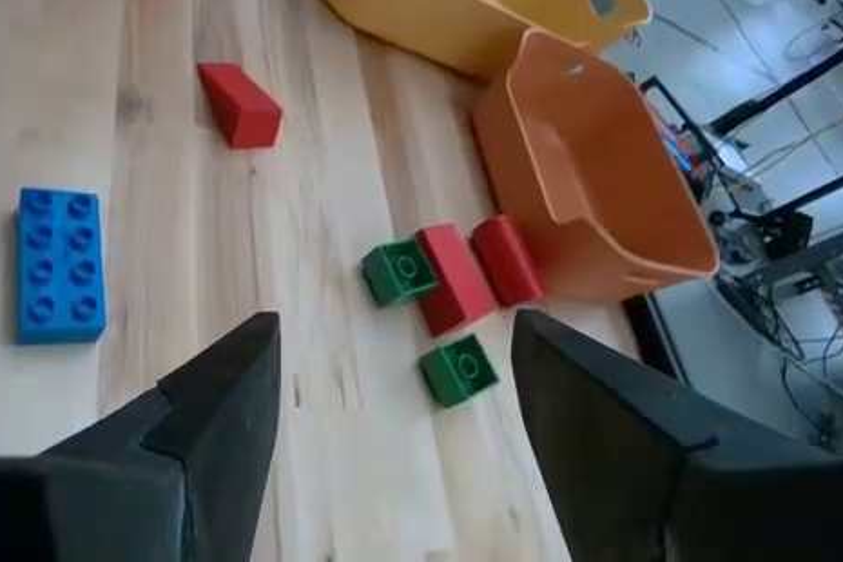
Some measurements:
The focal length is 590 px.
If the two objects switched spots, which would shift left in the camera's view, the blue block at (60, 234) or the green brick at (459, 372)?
the green brick
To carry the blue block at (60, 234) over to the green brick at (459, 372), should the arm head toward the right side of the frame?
yes
